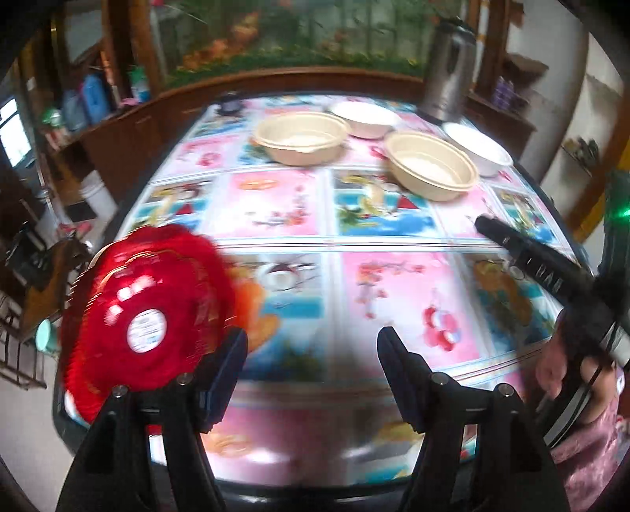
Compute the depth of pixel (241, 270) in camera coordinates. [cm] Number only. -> 23.1
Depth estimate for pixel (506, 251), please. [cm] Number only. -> 24.4
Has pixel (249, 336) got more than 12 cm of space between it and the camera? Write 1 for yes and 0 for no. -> 1
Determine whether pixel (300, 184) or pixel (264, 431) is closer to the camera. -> pixel (264, 431)
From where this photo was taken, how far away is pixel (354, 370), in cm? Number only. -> 17.5
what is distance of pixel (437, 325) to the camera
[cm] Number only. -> 19.4
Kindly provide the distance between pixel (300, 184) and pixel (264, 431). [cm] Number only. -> 28.0
